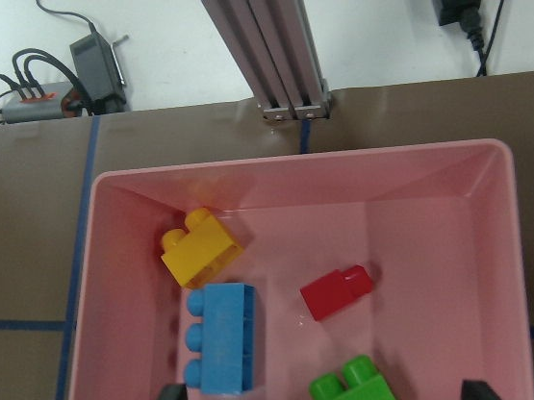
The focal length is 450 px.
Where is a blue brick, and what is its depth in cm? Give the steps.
Position in the image: (223, 338)
Edges: (218, 393), (220, 284)
Apparent size = sqrt((220 - 218)**2 + (393 - 284)**2) = 109 px
Physical size ~ 9.3 cm
Depth = focal length * physical size / apparent size = 450 * 9.3 / 109 = 38.4 cm
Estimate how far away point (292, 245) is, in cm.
42.9
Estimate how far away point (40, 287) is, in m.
0.484
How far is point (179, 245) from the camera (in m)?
0.420
